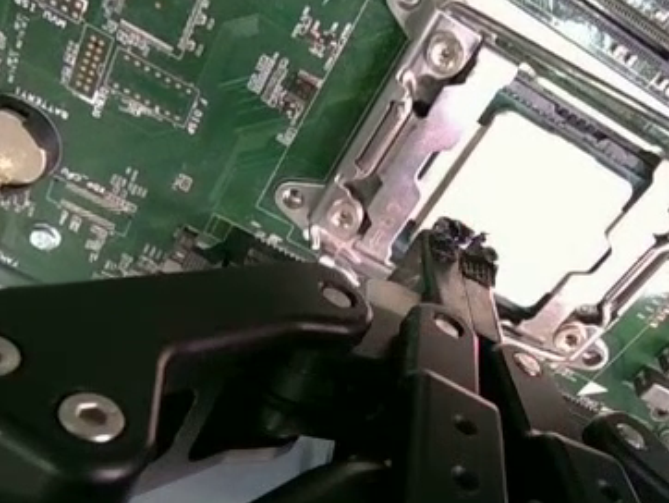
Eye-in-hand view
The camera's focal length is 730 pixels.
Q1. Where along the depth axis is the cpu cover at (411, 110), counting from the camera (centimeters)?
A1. Around 16.5 cm.

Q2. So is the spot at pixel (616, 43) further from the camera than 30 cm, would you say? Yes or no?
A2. No.

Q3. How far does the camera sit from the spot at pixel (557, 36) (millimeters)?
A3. Around 156 mm.

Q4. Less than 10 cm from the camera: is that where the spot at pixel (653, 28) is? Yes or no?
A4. No.

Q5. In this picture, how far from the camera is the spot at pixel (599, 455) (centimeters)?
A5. Around 9.7 cm.

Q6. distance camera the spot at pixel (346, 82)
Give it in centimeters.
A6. Around 16.9 cm.

